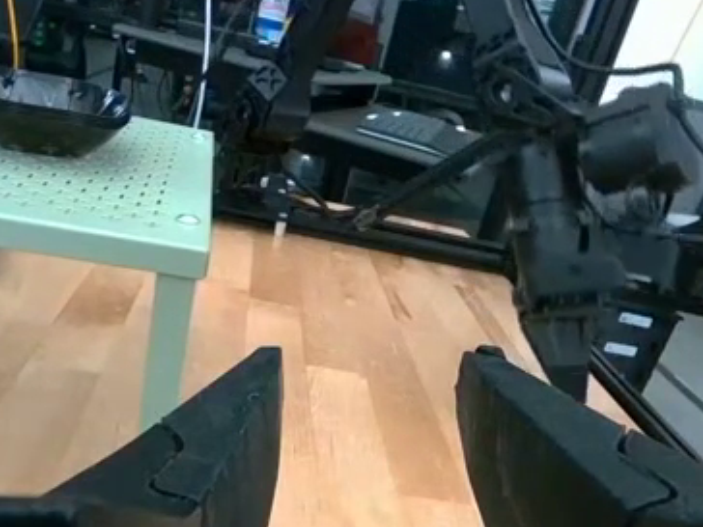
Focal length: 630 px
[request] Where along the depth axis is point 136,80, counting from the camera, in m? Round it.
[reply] 1.25
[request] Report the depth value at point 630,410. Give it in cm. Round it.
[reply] 55
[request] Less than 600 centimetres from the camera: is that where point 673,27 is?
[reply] yes
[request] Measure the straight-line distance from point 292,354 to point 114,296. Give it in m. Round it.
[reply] 0.15
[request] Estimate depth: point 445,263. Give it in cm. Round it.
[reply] 81
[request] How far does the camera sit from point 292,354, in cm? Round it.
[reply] 48
